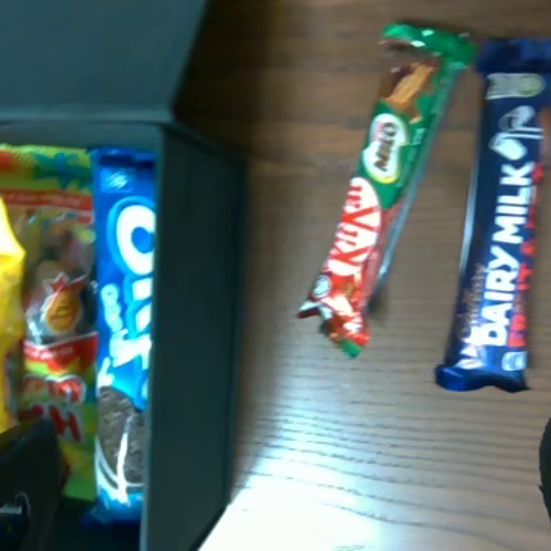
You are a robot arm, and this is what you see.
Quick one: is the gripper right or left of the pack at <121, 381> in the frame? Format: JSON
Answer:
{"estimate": "right"}
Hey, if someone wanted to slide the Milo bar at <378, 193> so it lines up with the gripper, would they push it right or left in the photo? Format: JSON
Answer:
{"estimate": "left"}
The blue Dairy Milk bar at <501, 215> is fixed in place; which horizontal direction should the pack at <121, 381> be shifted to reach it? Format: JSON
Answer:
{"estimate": "right"}
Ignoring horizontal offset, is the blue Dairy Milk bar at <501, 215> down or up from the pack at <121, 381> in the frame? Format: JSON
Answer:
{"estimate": "up"}
